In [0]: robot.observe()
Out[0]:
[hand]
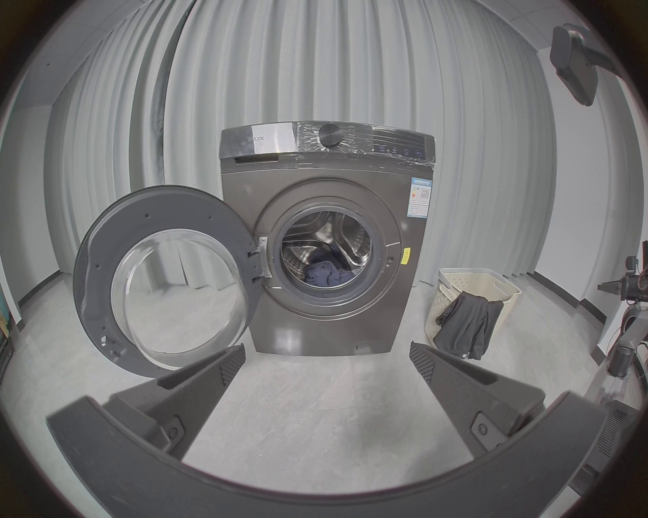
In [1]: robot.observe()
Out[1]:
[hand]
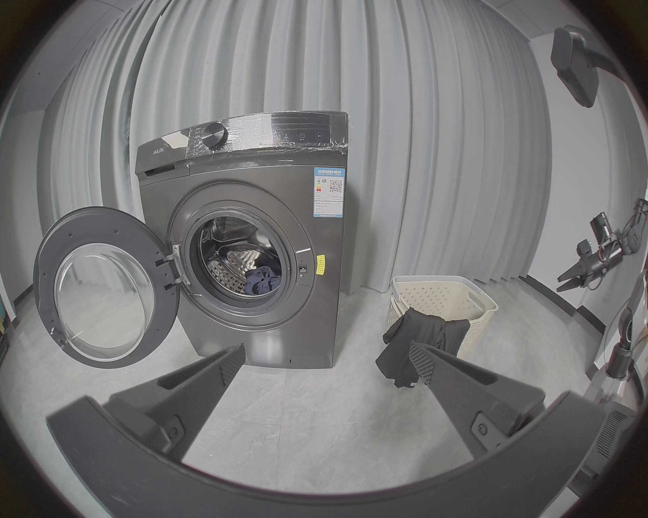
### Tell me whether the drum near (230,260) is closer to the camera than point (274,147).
no

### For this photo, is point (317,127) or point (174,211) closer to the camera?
Should be point (317,127).

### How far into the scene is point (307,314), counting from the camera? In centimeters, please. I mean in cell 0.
The camera is 59.4 centimetres from point (307,314).

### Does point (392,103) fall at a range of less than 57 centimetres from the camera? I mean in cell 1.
no

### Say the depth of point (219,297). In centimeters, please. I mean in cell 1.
The camera is 50.9 centimetres from point (219,297).

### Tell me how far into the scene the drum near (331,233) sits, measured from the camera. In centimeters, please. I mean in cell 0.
The drum near (331,233) sits about 78.4 centimetres away.

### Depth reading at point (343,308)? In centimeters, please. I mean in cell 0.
Somewhere near 58.6 centimetres.

